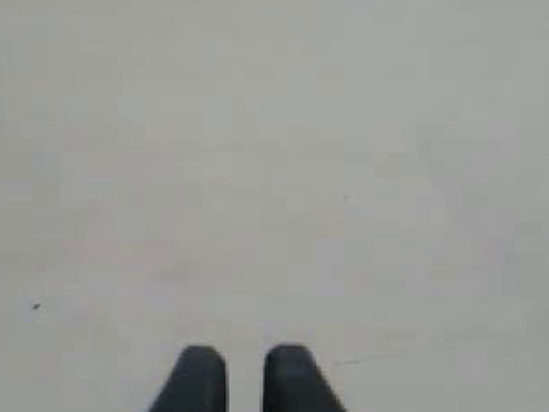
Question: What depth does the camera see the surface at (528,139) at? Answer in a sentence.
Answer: Measured from the camera, the surface at (528,139) is 19.9 inches away.

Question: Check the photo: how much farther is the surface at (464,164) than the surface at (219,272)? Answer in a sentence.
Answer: Depth-wise, the surface at (464,164) exceeds the surface at (219,272) by 3.1 inches.

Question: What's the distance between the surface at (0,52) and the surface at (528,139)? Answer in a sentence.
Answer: The distance from the surface at (0,52) to the surface at (528,139) is 13.2 inches.

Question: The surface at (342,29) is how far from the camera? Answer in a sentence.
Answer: The camera depth at the surface at (342,29) is 24.1 inches.

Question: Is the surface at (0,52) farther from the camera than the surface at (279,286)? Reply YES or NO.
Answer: YES

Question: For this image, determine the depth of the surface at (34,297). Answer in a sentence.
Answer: The surface at (34,297) has a depth from the camera of 15.1 inches.

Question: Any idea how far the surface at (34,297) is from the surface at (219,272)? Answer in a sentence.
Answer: Measured point to point, the surface at (34,297) and the surface at (219,272) are 3.2 inches apart.

